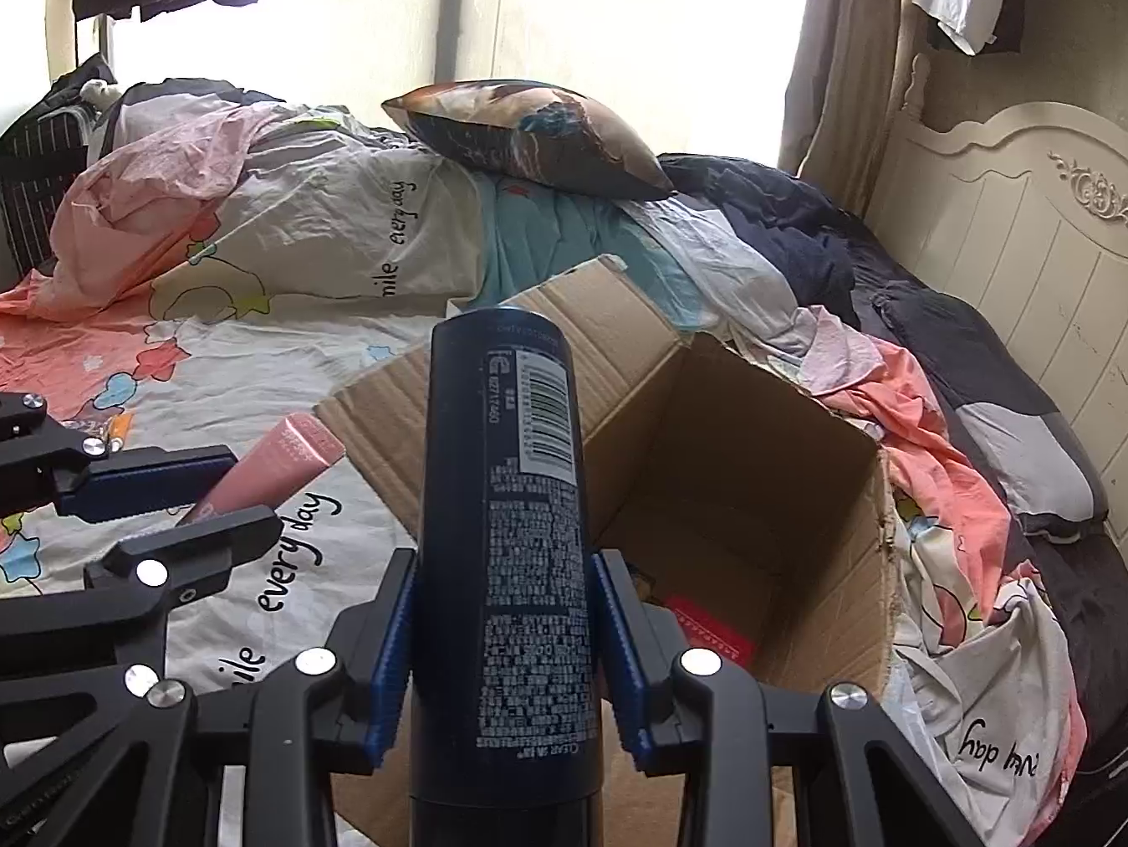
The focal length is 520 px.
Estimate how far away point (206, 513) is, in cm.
13.2
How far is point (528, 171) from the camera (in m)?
0.629
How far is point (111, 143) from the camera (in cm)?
52.7
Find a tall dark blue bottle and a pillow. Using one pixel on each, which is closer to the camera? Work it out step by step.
Tall dark blue bottle: pixel (506, 733), depth: about 8.2 cm
Pillow: pixel (553, 136), depth: about 58.1 cm
Comparison: 8.2 < 58.1
Closer to the camera: tall dark blue bottle
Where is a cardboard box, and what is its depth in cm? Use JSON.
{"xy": [747, 503], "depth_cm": 36.4}
